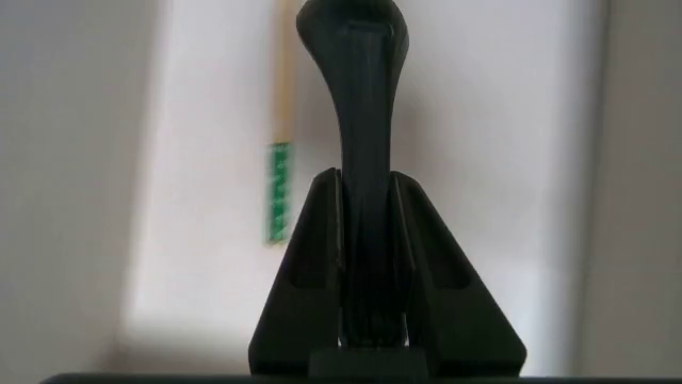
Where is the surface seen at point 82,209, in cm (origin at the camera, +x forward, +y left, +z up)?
(22.7, 17.0, -1.0)

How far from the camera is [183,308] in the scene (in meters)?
0.274

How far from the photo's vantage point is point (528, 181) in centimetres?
24.1

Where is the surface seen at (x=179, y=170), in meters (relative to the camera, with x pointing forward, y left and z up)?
(0.274, 0.127, 0.019)

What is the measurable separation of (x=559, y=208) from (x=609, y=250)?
4.3 centimetres

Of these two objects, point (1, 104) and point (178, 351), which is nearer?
point (1, 104)

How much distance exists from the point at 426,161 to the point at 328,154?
7.2 cm

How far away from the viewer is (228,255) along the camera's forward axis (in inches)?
10.69

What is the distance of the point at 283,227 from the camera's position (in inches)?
10.28

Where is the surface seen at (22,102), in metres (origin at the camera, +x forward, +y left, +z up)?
(0.181, 0.168, 0.048)

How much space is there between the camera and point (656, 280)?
165 millimetres

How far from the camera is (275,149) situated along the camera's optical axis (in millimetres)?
265

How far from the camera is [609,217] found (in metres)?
0.205

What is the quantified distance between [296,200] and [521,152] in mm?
165

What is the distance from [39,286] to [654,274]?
33.4cm

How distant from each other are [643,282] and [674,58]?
0.111 metres

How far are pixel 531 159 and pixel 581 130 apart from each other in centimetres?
3.9

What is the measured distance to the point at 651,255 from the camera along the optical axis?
0.169 metres

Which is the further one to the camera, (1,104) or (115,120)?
(115,120)

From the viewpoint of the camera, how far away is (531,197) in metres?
0.241

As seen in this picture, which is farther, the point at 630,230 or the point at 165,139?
the point at 165,139
